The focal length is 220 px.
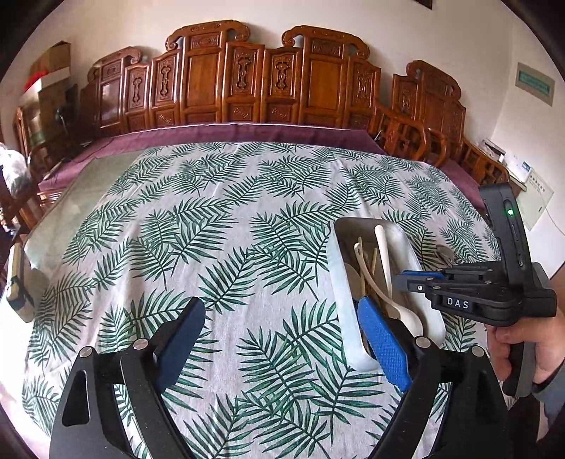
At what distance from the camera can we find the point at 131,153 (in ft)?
1.82

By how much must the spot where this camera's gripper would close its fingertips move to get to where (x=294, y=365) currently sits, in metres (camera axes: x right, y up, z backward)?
(0.014, -0.106, -0.084)

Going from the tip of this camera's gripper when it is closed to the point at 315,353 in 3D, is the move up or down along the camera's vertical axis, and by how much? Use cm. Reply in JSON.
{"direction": "down", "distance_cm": 9.6}

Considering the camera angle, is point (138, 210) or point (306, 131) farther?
point (306, 131)

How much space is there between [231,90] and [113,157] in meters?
0.78

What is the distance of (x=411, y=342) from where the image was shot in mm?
71

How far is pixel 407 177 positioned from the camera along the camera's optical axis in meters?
0.56

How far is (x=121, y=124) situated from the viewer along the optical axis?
0.99 meters

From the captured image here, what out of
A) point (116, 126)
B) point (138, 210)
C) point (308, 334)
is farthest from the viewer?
point (116, 126)

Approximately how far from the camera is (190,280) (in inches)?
10.89

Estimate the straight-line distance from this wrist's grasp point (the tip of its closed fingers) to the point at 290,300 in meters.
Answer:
0.15

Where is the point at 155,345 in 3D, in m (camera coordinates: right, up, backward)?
(-0.053, -0.045, -0.073)

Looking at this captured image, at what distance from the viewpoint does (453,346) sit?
22.3 centimetres

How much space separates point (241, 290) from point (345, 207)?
264 mm

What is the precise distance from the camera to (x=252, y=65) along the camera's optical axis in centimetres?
92.0

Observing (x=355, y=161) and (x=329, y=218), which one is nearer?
(x=329, y=218)

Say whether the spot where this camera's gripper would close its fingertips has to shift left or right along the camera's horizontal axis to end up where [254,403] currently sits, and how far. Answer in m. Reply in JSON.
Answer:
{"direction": "left", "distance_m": 0.029}

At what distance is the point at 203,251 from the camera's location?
314 mm

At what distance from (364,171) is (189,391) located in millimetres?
603

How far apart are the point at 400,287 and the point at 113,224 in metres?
0.48

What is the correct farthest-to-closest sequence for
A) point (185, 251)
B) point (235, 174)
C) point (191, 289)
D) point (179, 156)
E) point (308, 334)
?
point (179, 156), point (235, 174), point (185, 251), point (191, 289), point (308, 334)

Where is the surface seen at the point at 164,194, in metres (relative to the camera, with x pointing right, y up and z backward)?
(-0.249, 0.098, -0.405)

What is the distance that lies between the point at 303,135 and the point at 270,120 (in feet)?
0.95

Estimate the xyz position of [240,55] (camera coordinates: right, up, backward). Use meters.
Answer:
(-0.236, 1.042, -0.876)

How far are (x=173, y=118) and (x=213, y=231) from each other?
45.27 inches

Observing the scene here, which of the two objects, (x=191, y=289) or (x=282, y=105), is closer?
(x=191, y=289)

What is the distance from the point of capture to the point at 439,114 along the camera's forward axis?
1.03m
